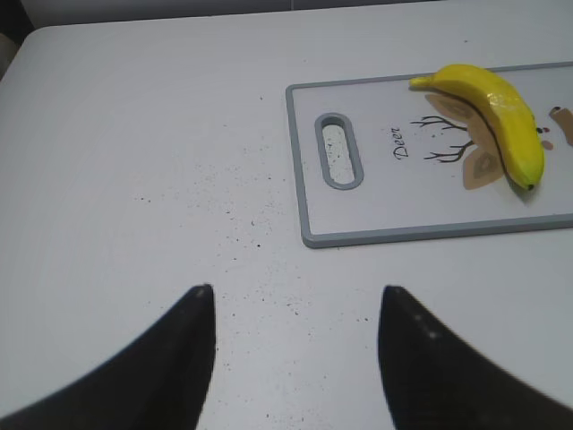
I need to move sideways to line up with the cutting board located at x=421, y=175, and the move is 12.4 cm right.
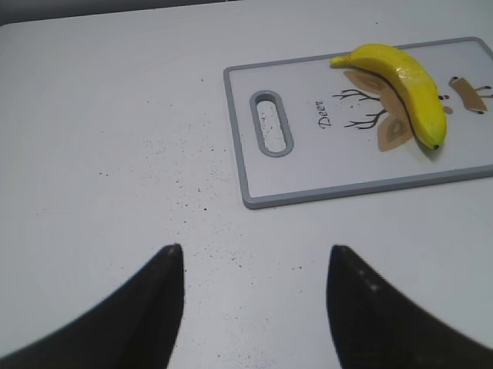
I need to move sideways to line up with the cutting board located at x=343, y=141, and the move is 10.2 cm right.
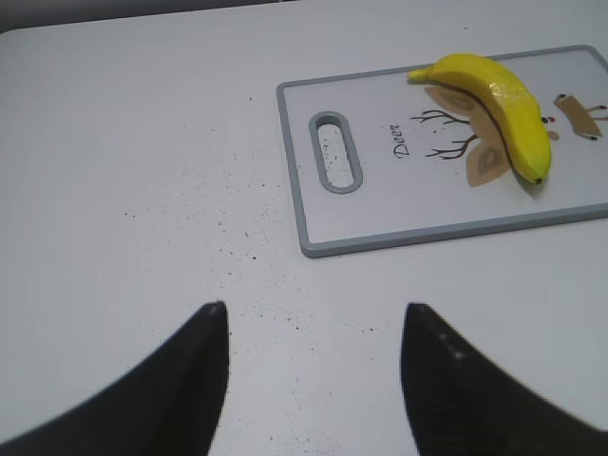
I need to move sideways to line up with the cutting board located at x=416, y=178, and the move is 9.6 cm right.
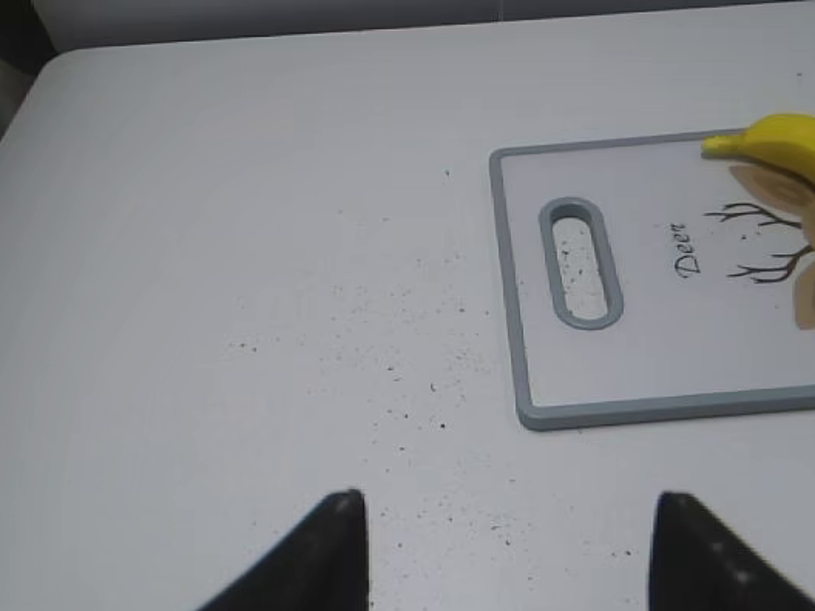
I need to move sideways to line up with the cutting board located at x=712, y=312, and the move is 11.7 cm right.
